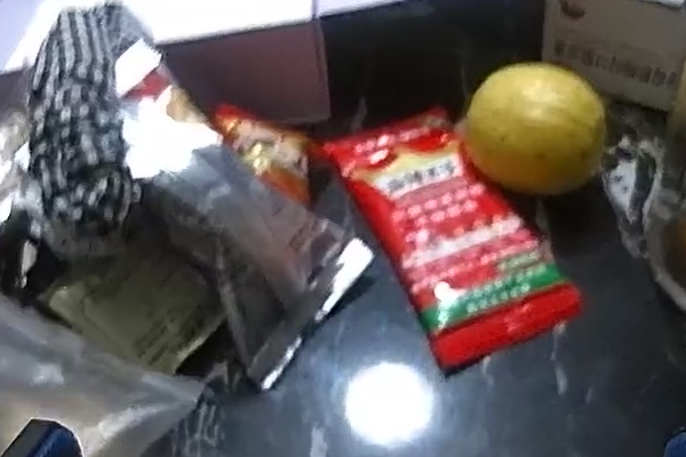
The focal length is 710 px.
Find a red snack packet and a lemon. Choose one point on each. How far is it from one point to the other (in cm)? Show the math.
Red snack packet: pixel (486, 287), depth: about 25.6 cm
Lemon: pixel (536, 117), depth: about 26.7 cm
Gap across the image: about 6.8 cm
Depth gap = 26.7 - 25.6 = 1.1 cm
Distance = sqrt(gap across the image^2 + depth gap^2) = sqrt(6.8^2 + 1.1^2) = 6.9 cm
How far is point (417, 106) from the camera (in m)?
0.355
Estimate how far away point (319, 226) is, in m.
0.259
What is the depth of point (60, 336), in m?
0.223
